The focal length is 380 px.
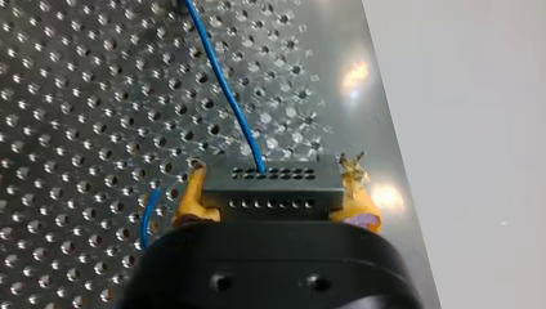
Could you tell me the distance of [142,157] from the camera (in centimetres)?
28.5

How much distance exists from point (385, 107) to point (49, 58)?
25.4 centimetres

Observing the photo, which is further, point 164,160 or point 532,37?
point 532,37

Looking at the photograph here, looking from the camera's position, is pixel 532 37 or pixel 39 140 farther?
pixel 532 37

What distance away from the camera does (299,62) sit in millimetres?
294

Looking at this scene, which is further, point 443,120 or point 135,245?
point 443,120

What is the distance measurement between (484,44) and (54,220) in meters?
0.352

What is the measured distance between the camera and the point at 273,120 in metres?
0.290

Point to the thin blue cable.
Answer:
(223, 83)

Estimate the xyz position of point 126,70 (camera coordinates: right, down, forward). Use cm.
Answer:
(-10.8, -6.6, 28.8)

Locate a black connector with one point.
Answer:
(271, 189)

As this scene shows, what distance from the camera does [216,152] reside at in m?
0.287

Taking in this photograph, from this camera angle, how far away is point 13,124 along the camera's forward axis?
0.931ft

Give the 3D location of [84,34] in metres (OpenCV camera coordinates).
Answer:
(-0.140, -0.093, 0.289)

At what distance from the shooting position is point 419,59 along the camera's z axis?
302 mm

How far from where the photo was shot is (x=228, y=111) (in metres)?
0.289

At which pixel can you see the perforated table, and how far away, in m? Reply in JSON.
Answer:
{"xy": [77, 97], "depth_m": 0.286}

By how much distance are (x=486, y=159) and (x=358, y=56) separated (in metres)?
0.127

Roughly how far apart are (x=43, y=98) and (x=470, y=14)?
13.11 inches

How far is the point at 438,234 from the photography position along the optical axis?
29.5 cm
